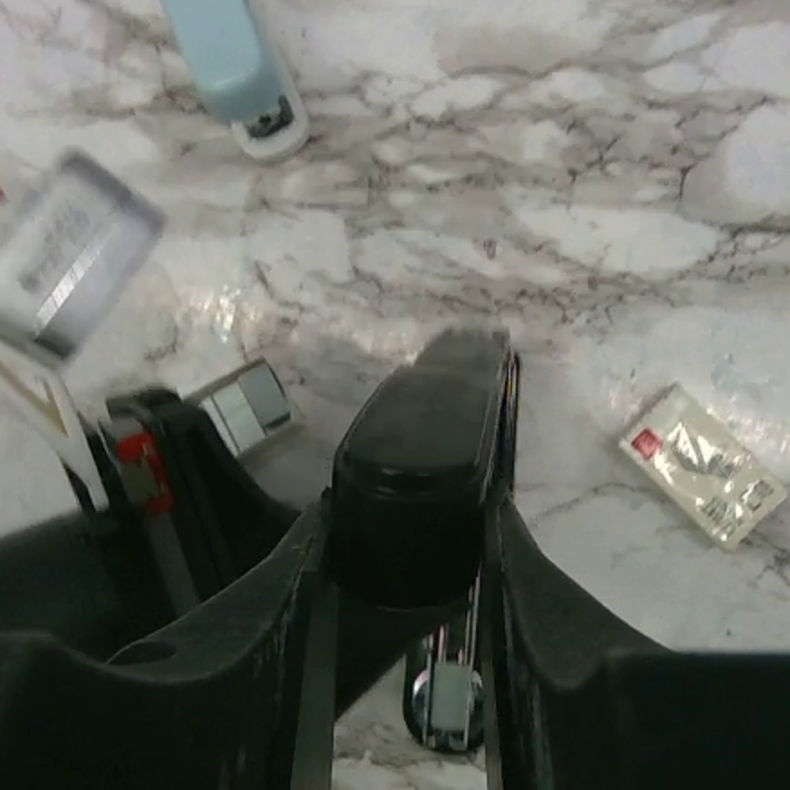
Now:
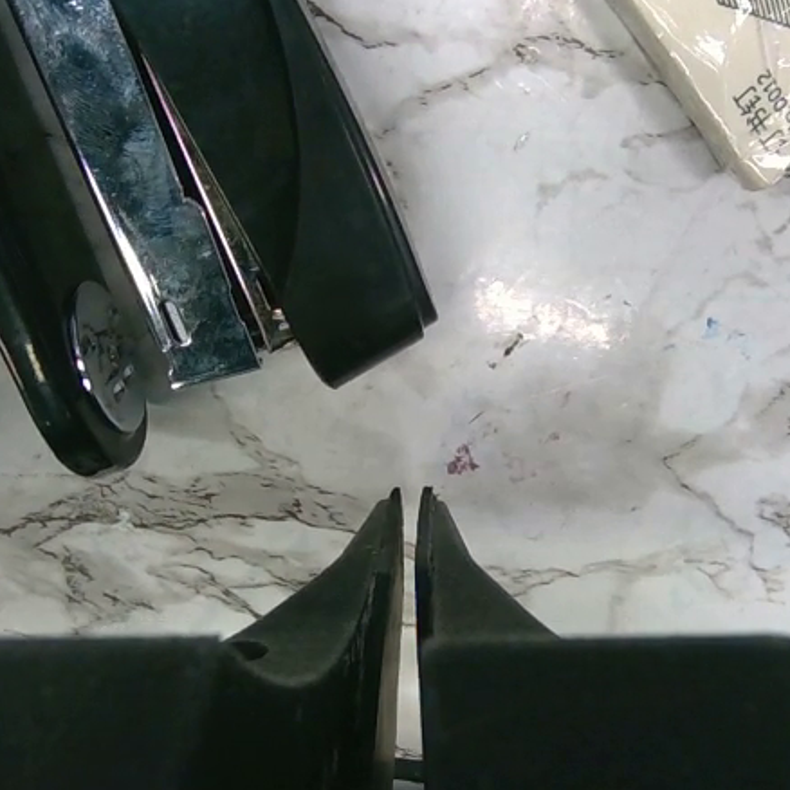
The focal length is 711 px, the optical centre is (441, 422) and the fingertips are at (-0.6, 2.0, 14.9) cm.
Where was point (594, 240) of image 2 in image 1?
[648, 582]
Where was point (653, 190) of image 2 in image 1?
[677, 556]
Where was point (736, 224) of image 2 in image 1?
[731, 574]
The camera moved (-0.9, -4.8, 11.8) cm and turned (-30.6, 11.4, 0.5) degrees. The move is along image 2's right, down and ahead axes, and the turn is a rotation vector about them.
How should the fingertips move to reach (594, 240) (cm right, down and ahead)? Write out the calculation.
Same point in image 1: (648, 582)
Lens distortion: small
With the camera's turn undone = (648, 582) rotated by (30.6, -11.4, -0.5) degrees = (501, 191)
Parallax in x = 501 − 594 = -93 px
Pixels from centre = 501 − 441 = 60 px
Depth = (focal length × move right − pixels from centre × move ahead) / parallax = (711 × (-0.9) − 60 × 11.8) / (-93) = (-639.9 − 708) / (-93) = -1347.9 / (-93) = 14.5 cm
Right of the camera = (x − centre x) × depth / focal length = (594 − 441) × 14.5 / 711 = 3.1 cm
Down from the camera = (y − centre y) × depth / focal length = (240 − 422) × 14.5 / 711 = -3.7 cm
From the fingertips = (right, down, depth) − fingertips = (3.1, -3.7, 14.5) − (-0.6, 2.0, 14.9) = (3.7, -5.7, -0.4) cm
If I closed now, would that point be between the fingertips? no
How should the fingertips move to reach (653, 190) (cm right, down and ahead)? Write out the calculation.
Same point in image 1: (677, 556)
Lens distortion: small
With the camera's turn undone = (677, 556) rotated by (30.6, -11.4, -0.5) degrees = (531, 164)
Parallax in x = 531 − 653 = -122 px
Pixels from centre = 531 − 441 = 90 px
Depth = (focal length × move right − pixels from centre × move ahead) / parallax = (711 × (-0.9) − 90 × 11.8) / (-122) = (-639.9 − 1062) / (-122) = -1701.9 / (-122) = 14.0 cm
Right of the camera = (x − centre x) × depth / focal length = (653 − 441) × 14.0 / 711 = 4.2 cm
Down from the camera = (y − centre y) × depth / focal length = (190 − 422) × 14.0 / 711 = -4.6 cm
From the fingertips = (right, down, depth) − fingertips = (4.2, -4.6, 14.0) − (-0.6, 2.0, 14.9) = (4.8, -6.6, -0.9) cm
If I closed now, would that point be between the fingertips? no
